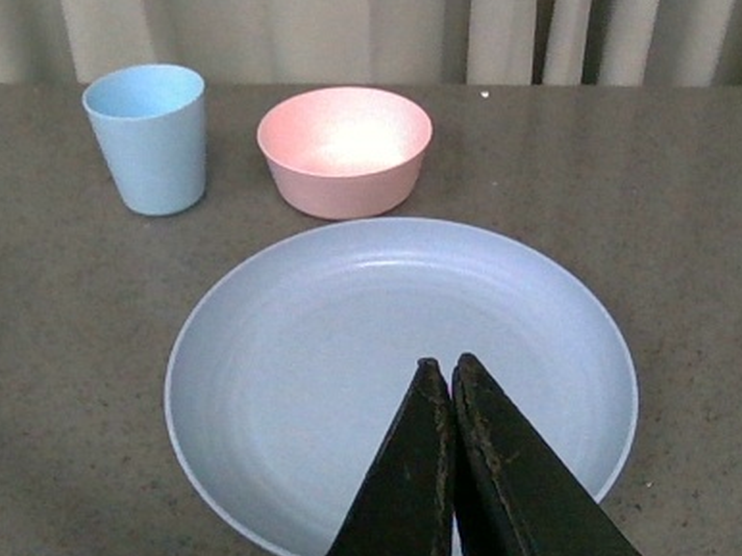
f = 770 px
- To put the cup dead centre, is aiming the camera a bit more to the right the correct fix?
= no
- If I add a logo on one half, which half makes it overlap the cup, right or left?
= left
